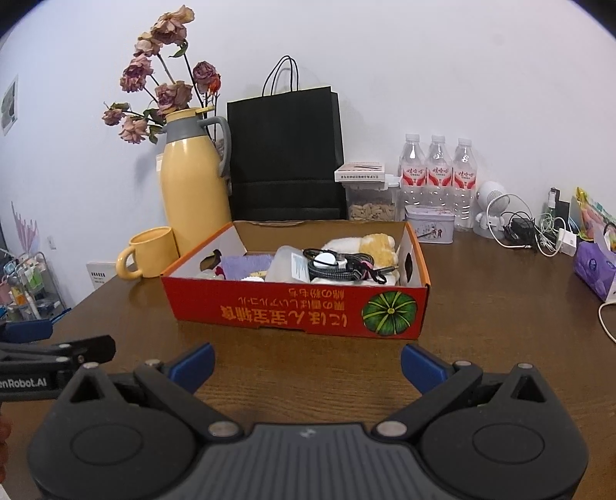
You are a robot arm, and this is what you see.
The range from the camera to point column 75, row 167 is 0.840 metres.
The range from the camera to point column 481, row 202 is 0.559 metres.
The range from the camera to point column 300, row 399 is 0.244 metres.
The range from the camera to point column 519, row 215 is 0.522 metres.
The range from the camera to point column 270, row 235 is 0.521 metres.
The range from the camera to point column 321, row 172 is 0.562 metres.
